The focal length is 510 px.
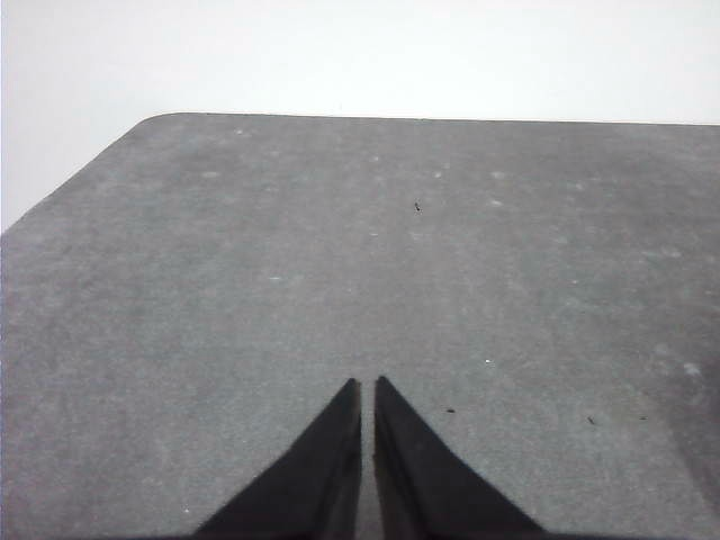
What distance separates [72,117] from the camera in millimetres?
699

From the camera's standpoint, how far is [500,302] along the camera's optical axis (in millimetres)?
356

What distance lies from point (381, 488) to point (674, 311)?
321 millimetres

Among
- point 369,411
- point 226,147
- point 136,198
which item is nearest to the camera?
point 369,411

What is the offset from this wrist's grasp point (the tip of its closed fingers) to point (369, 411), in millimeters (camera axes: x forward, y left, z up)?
(147, 0, -45)

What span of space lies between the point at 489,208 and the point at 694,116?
44.2 cm

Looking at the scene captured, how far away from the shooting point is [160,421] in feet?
0.86

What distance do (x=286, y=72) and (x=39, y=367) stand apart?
503mm

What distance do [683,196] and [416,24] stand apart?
1.215ft

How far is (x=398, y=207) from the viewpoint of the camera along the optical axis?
47.7cm

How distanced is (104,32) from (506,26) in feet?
1.66

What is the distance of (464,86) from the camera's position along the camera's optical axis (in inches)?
27.03

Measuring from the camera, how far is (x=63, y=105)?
27.15 inches

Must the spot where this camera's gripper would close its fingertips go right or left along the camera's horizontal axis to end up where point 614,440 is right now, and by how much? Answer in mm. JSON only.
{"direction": "right", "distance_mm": 123}

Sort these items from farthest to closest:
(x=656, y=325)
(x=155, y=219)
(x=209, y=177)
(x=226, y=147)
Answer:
(x=226, y=147)
(x=209, y=177)
(x=155, y=219)
(x=656, y=325)

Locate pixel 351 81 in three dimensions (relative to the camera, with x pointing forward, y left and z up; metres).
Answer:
(0.681, 0.023, 0.252)

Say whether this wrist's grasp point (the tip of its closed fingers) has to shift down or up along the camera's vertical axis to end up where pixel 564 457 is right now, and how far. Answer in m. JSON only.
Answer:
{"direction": "down", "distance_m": 0.061}

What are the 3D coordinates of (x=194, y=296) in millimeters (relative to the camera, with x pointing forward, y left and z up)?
(352, 120, -18)

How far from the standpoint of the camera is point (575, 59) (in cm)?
67.0

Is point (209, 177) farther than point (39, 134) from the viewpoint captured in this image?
No

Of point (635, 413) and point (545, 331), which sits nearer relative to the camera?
point (635, 413)

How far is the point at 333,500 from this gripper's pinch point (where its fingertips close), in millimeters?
43

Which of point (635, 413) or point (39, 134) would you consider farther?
point (39, 134)

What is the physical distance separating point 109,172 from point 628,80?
65.1 centimetres

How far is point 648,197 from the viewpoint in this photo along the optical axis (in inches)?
19.98

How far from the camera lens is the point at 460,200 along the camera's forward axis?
1.614 ft

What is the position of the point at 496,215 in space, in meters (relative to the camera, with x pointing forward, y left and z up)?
(0.468, -0.117, 0.051)
